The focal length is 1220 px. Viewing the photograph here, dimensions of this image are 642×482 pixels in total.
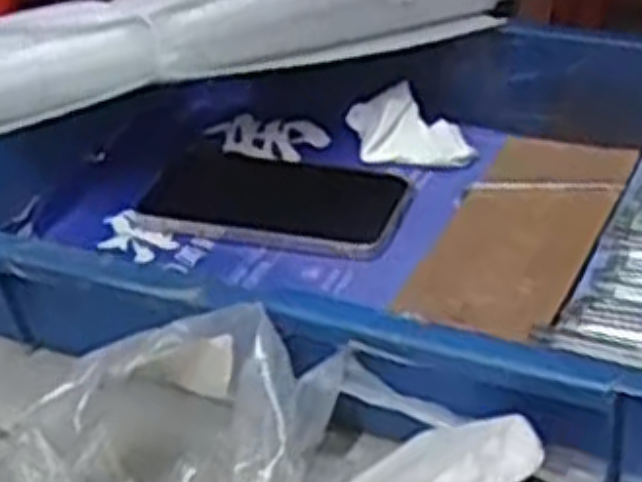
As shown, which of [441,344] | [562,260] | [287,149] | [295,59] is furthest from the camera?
[287,149]

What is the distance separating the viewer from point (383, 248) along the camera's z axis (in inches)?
25.11

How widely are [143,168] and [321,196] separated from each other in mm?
105

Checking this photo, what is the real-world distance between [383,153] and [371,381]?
0.23 meters

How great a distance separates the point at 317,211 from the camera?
702 millimetres

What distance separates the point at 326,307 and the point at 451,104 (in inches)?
10.30

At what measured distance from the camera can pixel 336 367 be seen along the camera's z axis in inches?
19.73

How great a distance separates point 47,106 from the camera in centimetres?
61.7

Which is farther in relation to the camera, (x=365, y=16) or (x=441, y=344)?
(x=365, y=16)

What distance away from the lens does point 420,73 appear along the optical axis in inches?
27.73

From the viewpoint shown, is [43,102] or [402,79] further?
[402,79]

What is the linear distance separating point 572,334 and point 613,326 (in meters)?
0.02

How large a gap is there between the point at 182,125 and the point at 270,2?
135mm

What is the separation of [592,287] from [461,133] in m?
0.14

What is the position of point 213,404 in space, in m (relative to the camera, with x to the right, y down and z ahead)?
(-0.045, 0.069, 0.515)

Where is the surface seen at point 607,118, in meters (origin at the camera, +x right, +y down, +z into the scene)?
(0.158, -0.068, 0.673)

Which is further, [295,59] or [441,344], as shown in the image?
[295,59]

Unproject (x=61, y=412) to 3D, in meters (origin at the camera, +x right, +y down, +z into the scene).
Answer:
(-0.095, 0.063, 0.448)

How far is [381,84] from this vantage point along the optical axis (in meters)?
0.72

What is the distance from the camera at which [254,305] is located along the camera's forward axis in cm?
49.4

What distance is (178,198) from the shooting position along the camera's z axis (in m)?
0.70

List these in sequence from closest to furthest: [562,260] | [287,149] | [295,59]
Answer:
[562,260], [295,59], [287,149]

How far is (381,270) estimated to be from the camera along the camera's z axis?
24.76 inches
